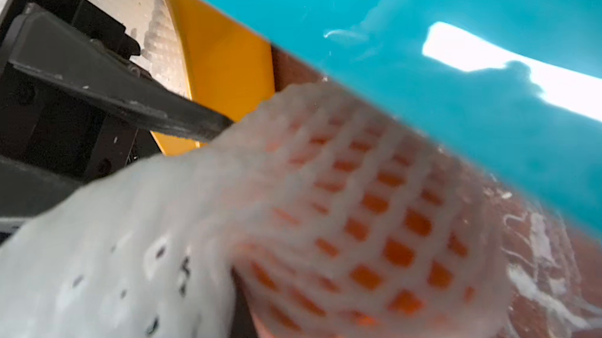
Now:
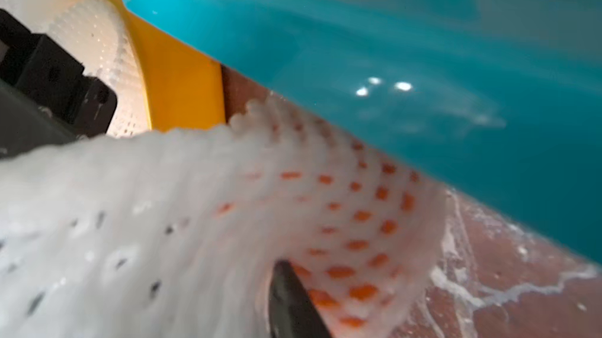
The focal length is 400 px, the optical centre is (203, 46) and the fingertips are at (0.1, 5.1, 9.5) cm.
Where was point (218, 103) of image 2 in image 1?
[267, 77]
